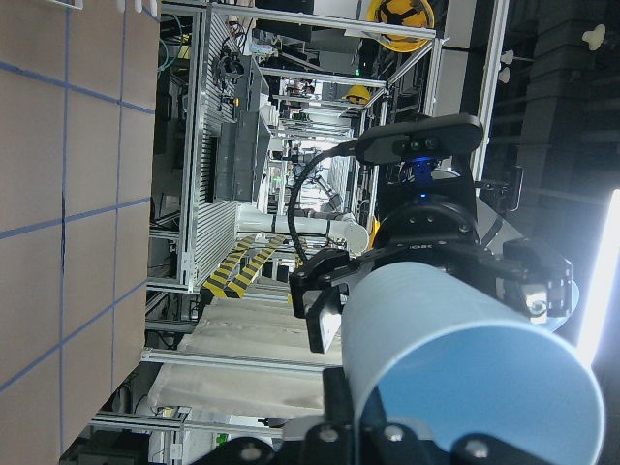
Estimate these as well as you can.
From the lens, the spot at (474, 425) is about 187 mm away.
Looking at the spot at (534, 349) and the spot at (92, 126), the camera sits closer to the spot at (534, 349).
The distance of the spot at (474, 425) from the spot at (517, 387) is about 29 mm.
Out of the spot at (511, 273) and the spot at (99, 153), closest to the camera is the spot at (511, 273).
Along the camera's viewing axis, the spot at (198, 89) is 1809 mm out.
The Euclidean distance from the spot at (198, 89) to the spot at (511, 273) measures 1783 mm.
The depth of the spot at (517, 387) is 170 mm.
